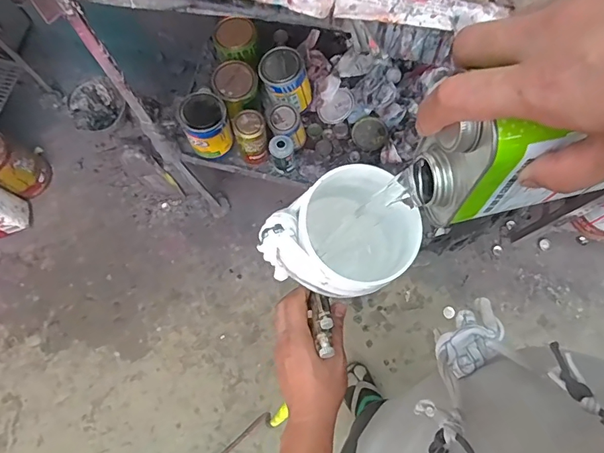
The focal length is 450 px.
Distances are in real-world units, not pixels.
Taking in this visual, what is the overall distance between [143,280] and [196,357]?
308 millimetres

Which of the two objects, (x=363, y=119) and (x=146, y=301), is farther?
(x=146, y=301)

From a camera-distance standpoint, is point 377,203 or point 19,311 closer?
point 377,203

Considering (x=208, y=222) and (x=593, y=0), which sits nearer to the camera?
(x=593, y=0)

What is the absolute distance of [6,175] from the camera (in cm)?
143.9

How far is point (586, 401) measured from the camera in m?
0.251

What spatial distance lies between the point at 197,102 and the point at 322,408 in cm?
75.9

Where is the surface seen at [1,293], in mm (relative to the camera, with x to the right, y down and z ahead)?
(-991, 221, 1512)

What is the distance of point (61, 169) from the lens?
1579mm

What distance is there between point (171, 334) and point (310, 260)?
120.1 centimetres

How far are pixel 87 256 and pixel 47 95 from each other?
0.628m

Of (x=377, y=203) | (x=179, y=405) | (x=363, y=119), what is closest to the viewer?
(x=377, y=203)

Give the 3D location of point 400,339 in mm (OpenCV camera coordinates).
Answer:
(307, 352, 1369)

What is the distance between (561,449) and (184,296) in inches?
51.51

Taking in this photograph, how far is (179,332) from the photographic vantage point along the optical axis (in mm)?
1407

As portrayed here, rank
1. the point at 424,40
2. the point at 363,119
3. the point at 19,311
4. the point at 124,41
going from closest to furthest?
the point at 424,40
the point at 363,119
the point at 19,311
the point at 124,41

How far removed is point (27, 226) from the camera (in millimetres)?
1533

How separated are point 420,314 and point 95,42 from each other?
112.2 cm

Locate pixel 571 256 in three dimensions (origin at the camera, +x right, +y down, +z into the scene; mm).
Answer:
(873, 98, 1407)

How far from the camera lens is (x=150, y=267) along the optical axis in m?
1.469

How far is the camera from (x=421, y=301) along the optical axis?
1.403 meters

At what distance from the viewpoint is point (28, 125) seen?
161.7 centimetres

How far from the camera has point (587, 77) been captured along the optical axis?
17.3cm
